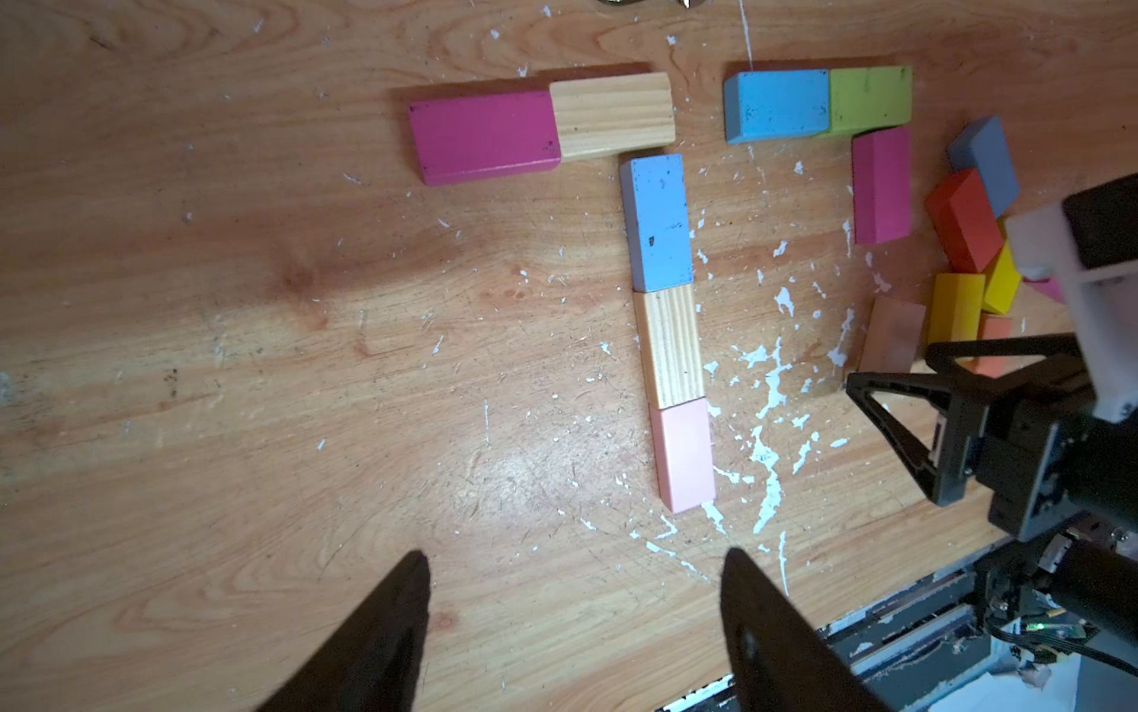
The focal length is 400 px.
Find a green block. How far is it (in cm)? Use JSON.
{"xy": [871, 95], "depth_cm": 22.5}
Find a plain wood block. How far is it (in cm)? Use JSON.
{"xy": [614, 114], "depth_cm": 18.4}
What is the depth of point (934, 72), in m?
0.254
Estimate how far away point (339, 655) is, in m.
0.065
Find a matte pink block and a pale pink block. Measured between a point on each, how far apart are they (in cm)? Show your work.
Matte pink block: pixel (480, 137), depth ≈ 16.8 cm
Pale pink block: pixel (681, 426), depth ≈ 22.0 cm
Gap in the image plane ≈ 15.9 cm
Depth gap = 22.0 - 16.8 = 5.2 cm
Total distance = sqrt(gap in the image plane^2 + depth gap^2) = sqrt(15.9^2 + 5.2^2) = 16.7 cm
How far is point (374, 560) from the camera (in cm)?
19.6
